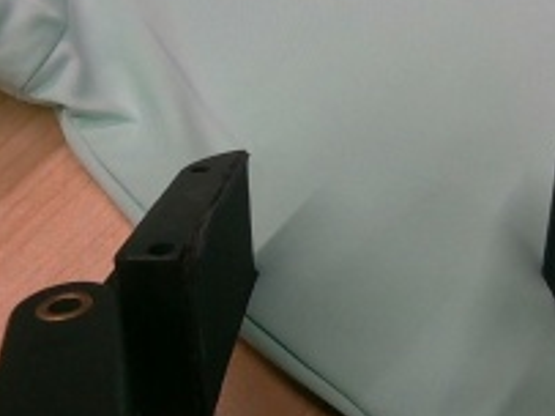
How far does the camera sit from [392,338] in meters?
0.101

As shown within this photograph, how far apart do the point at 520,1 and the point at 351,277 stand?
0.079 m

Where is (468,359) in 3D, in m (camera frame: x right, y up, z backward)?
(0.032, -0.026, -0.097)

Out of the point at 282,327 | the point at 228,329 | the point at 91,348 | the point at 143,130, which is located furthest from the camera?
the point at 143,130

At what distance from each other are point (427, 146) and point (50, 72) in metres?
0.081

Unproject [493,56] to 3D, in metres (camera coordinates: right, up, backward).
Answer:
(0.048, 0.033, -0.125)

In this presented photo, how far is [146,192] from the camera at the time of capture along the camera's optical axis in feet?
0.391

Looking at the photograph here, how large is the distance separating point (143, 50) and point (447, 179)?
73 millimetres

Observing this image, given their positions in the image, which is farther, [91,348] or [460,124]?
[460,124]

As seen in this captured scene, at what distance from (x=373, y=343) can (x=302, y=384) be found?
0.014 meters

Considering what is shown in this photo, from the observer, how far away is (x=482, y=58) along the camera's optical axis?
4.92 inches

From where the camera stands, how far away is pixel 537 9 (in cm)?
13.0

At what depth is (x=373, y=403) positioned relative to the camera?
0.096 metres

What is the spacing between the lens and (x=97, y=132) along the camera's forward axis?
0.127 meters

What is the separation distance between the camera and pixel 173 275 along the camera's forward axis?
0.069 m

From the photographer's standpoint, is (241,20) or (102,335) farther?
(241,20)

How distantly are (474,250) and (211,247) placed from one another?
0.053 meters

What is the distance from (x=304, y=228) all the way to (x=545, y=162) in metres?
0.048

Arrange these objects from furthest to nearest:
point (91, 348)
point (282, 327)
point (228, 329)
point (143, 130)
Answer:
1. point (143, 130)
2. point (282, 327)
3. point (228, 329)
4. point (91, 348)

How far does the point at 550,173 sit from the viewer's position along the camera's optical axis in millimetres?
107

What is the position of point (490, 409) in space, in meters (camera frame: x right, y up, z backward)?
(0.035, -0.033, -0.093)

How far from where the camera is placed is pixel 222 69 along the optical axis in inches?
5.17

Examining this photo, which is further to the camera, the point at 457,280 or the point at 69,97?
the point at 69,97
